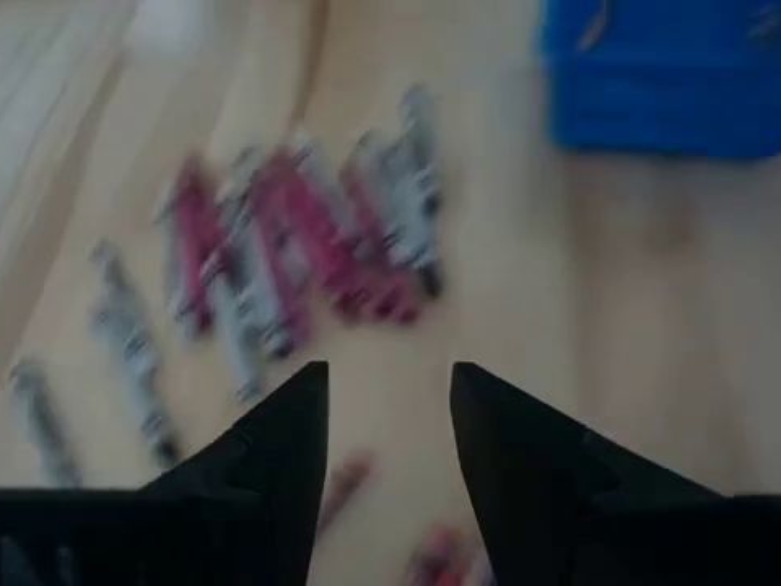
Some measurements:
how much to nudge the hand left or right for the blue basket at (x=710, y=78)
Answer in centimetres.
11.8 cm to the right, more or less.
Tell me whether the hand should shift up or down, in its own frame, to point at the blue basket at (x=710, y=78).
Move the gripper up.
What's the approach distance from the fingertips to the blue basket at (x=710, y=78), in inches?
4.1 in from the fingertips.
